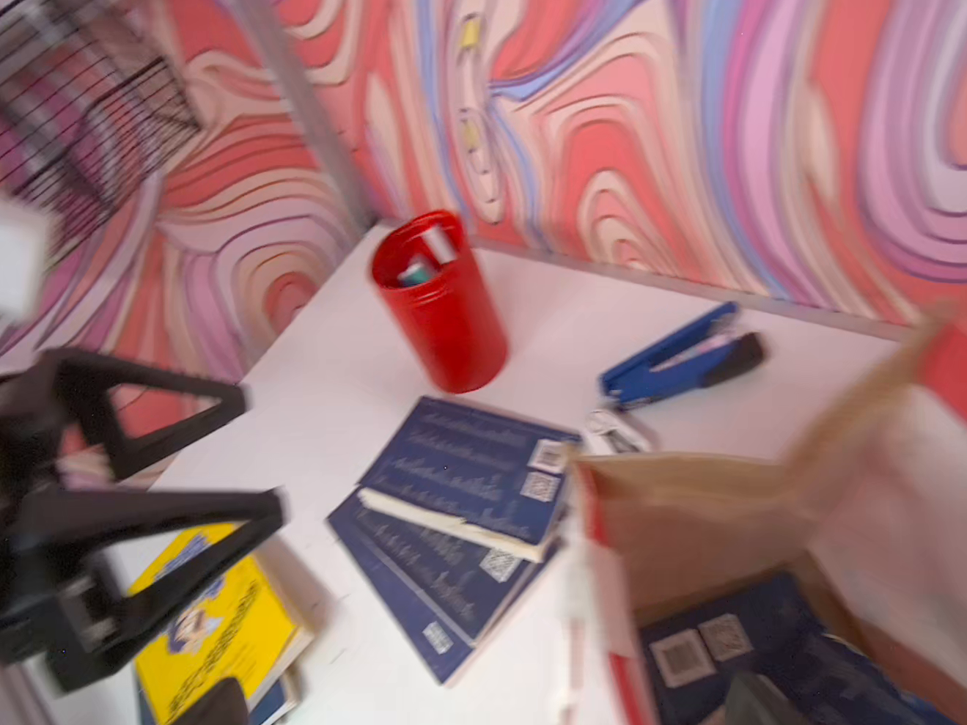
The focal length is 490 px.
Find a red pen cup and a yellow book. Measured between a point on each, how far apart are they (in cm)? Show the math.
Red pen cup: at (443, 311), depth ~ 49.2 cm
Yellow book: at (237, 635), depth ~ 45.7 cm
Gap across the image ~ 34.3 cm
Depth gap = 49.2 - 45.7 = 3.5 cm
Total distance = sqrt(gap across the image**2 + depth gap**2) = sqrt(34.3**2 + 3.5**2) = 34.5 cm
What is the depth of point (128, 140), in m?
0.564
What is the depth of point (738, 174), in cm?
47.4
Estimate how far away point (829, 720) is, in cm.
28.5
